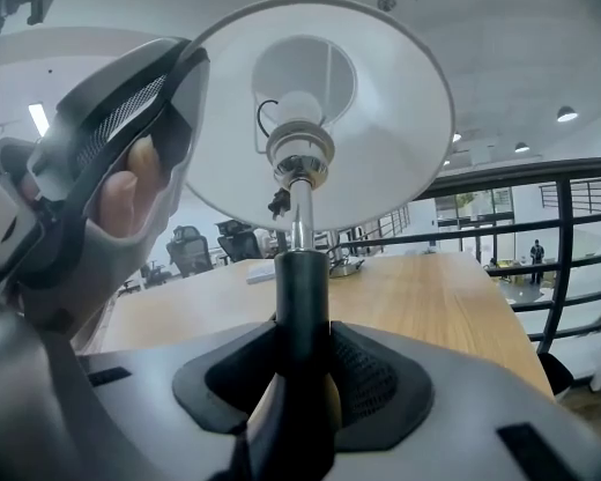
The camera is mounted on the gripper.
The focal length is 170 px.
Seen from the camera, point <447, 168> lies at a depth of 5.21 m.
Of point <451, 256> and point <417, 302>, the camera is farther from point <451, 256>.
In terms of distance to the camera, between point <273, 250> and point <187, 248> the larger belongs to point <273, 250>.
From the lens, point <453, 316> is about 0.21 m away.
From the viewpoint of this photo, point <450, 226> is 5.78 m away.
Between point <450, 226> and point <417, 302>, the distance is 8.05 m.
